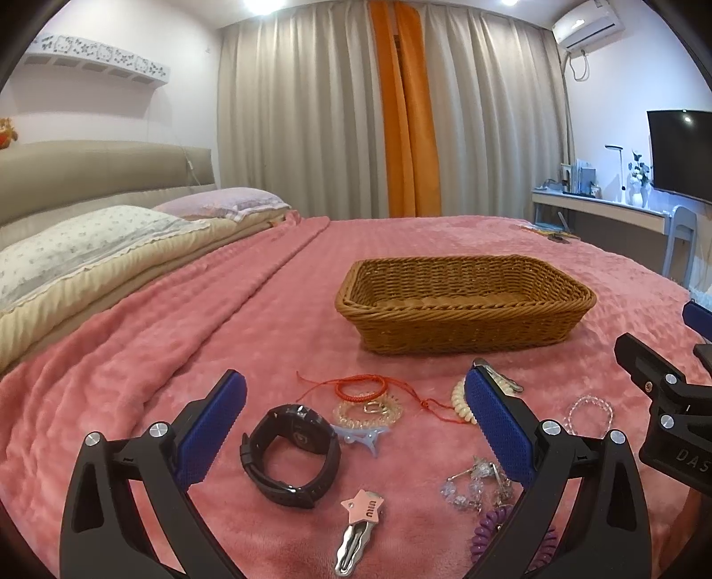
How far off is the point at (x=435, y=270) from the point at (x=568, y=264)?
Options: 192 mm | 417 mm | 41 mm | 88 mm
417 mm
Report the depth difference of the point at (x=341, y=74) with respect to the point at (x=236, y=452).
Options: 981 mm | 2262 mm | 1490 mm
1490 mm
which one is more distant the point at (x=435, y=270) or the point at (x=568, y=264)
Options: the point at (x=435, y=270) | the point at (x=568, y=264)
the point at (x=568, y=264)
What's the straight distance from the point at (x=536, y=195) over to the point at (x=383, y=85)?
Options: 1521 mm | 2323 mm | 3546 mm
1521 mm
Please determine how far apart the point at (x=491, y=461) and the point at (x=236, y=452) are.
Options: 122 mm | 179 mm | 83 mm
179 mm
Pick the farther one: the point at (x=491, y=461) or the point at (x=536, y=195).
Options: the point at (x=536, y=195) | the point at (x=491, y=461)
the point at (x=536, y=195)
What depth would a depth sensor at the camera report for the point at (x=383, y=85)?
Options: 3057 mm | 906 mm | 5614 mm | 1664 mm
1664 mm
